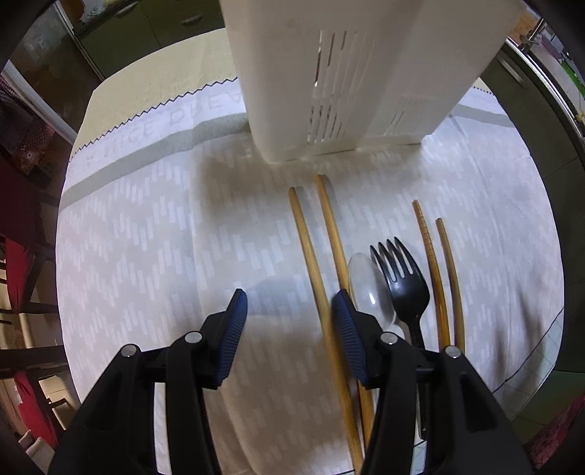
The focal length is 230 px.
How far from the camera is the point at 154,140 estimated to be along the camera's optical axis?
0.150 metres

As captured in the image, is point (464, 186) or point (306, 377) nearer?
point (306, 377)

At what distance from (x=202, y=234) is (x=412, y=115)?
15.1cm

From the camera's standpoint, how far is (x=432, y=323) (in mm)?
120

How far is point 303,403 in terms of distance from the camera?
11.0 cm

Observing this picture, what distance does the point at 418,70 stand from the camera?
0.227 ft

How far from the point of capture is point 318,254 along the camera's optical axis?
0.130 metres

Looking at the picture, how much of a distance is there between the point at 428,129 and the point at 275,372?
0.192 m

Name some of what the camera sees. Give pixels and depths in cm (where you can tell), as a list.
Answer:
- white patterned tablecloth [146,256]: 13.0 cm
- white slotted utensil holder [347,73]: 7.3 cm
- black fork [406,281]: 11.8 cm
- clear plastic spoon [369,289]

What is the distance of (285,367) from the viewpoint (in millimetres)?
116

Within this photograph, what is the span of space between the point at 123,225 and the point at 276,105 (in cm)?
13.7

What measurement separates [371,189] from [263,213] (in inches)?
2.83

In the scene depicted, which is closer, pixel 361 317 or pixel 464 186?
pixel 361 317

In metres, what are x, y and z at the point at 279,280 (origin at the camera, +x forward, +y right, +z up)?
(0.127, -0.006, -0.023)

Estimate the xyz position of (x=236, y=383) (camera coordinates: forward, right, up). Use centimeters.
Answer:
(11.3, -3.3, -8.6)

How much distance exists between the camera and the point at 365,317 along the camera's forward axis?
92 millimetres

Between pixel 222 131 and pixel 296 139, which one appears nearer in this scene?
pixel 296 139

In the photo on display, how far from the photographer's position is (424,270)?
0.128 meters
